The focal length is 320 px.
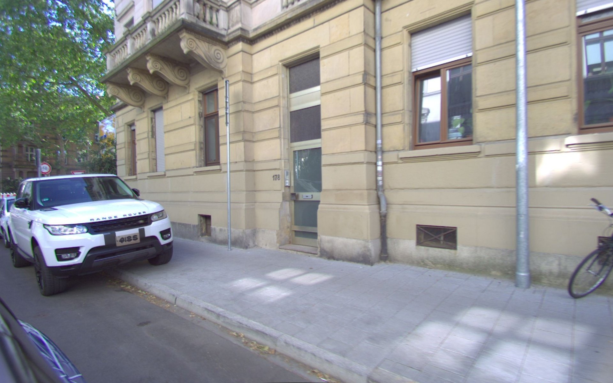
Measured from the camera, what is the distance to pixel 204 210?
26.8 ft

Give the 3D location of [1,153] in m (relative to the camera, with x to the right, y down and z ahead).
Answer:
(-40.27, -4.81, 42.75)

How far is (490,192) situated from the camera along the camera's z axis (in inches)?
183

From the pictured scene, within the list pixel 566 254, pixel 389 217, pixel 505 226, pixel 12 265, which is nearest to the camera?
pixel 566 254

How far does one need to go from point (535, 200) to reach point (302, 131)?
430 cm

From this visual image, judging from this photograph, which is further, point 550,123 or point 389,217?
point 389,217

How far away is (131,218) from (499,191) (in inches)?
222

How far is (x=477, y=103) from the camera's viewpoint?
483 cm

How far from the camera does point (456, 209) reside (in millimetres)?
4910

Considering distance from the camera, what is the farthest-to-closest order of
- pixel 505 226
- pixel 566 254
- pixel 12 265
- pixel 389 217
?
pixel 12 265 > pixel 389 217 > pixel 505 226 > pixel 566 254

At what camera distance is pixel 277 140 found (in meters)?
6.95

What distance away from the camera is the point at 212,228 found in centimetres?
790

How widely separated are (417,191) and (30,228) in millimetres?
6095

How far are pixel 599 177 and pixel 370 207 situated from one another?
9.71 feet

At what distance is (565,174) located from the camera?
4115 mm

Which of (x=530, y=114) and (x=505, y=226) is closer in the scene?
(x=530, y=114)

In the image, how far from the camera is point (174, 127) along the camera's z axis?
9.35 m

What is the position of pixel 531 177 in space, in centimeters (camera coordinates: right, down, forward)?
(287, -15, 398)

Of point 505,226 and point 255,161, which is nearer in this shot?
point 505,226

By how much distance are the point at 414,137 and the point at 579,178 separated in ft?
7.62

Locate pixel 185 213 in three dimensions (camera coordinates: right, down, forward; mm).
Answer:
(-3173, 618, 8726)

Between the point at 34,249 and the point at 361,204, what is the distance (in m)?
4.97

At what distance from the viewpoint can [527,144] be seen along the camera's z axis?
438cm
